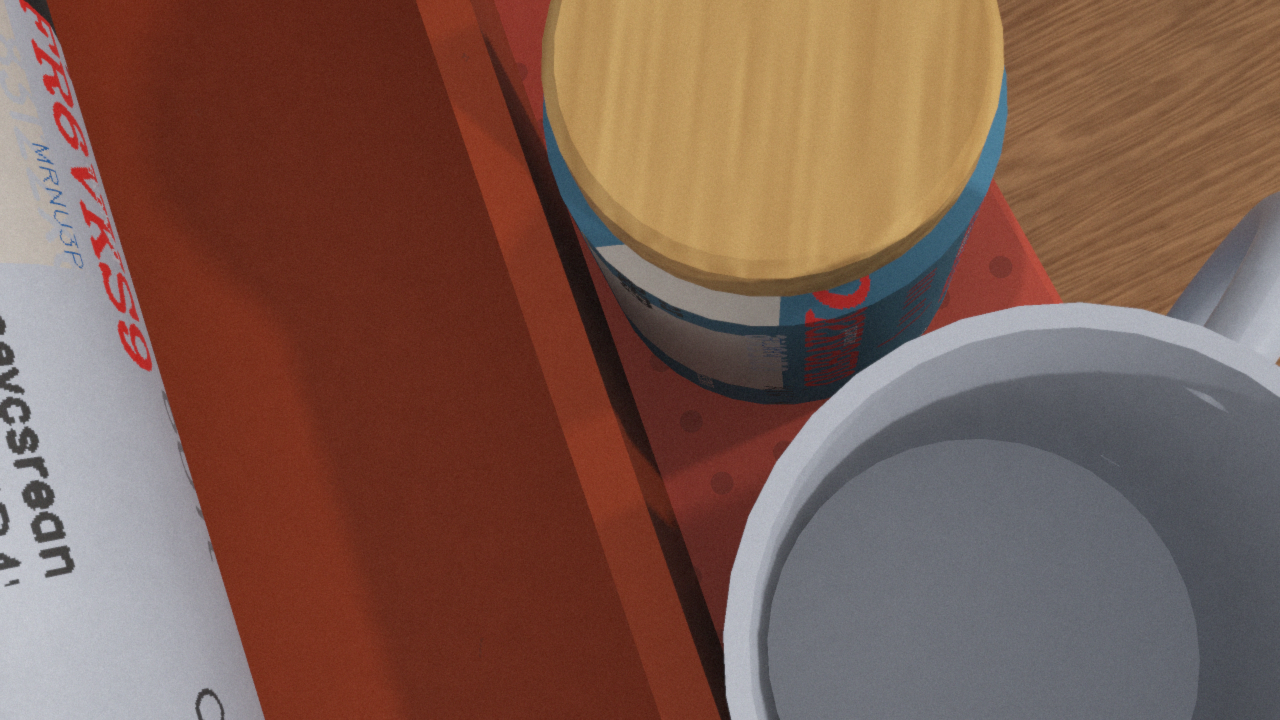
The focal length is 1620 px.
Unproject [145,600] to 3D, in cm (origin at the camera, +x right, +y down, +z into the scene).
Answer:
(-6.0, 2.9, 19.7)

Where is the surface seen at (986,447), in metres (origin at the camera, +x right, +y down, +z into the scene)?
(0.063, 0.016, 0.296)

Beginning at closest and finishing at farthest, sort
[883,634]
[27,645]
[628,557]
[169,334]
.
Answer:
[27,645]
[628,557]
[883,634]
[169,334]

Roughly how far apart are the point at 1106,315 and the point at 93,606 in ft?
0.409

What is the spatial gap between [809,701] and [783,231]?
11.5cm

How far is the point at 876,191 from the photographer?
0.207 metres

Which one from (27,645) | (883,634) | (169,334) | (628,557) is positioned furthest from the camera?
(169,334)

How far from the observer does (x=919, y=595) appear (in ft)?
0.959

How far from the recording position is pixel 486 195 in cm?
23.9

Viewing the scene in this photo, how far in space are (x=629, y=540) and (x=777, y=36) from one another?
0.072 metres

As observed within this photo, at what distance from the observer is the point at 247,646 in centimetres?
30.4

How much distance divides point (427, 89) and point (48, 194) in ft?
0.390

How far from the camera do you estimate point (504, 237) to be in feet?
0.779

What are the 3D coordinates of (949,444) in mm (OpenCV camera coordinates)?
(57, 15, 296)

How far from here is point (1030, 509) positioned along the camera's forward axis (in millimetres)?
293

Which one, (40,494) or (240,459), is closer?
(40,494)

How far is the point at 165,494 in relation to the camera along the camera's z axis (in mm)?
210

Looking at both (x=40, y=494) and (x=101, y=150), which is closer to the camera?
(x=40, y=494)

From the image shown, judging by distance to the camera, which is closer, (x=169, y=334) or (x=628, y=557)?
(x=628, y=557)

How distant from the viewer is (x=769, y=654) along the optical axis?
0.961 ft

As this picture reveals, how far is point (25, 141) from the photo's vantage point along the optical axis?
210 millimetres

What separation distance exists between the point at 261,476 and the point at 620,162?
0.130m

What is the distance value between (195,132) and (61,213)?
11.5cm
